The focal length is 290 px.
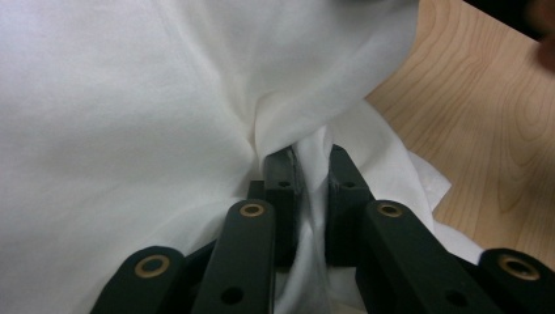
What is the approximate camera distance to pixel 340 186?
0.075 m

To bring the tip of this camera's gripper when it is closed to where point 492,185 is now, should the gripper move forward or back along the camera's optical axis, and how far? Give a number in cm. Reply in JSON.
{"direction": "forward", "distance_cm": 5.9}

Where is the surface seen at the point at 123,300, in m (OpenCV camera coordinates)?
(-0.026, 0.025, 0.048)

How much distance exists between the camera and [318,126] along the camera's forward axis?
3.84 inches

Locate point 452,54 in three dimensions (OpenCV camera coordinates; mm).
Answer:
(150, -89, 242)

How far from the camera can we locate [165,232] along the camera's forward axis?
94mm

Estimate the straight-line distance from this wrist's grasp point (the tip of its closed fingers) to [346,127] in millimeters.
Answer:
35

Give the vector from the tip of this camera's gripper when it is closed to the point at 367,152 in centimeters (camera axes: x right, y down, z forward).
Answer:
(3.0, -1.0, 1.1)

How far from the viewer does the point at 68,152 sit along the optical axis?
0.097m

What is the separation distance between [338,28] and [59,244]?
0.114 m

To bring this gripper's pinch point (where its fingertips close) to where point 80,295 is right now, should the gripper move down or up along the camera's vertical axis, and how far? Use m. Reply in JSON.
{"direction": "down", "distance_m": 0.035}

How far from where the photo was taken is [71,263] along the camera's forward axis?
0.290 feet

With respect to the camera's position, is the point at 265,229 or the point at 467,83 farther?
the point at 467,83

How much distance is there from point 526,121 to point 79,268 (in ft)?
0.933

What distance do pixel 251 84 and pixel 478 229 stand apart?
14.4 cm

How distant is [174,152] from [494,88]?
0.250 metres

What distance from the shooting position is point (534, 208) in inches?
6.62

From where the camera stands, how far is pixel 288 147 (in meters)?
0.096

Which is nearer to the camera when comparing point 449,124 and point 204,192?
point 204,192

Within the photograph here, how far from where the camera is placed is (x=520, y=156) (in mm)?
190

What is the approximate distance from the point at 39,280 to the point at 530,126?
0.962 ft

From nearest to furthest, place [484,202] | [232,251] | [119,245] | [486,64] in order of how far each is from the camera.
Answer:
[232,251] < [119,245] < [484,202] < [486,64]

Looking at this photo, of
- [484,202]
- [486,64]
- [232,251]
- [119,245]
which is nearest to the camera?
[232,251]

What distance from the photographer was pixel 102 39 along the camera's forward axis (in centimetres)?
11.3

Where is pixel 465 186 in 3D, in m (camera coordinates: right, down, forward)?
(0.112, 0.017, 0.168)

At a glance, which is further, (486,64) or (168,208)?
(486,64)

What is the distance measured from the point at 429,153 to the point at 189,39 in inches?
5.98
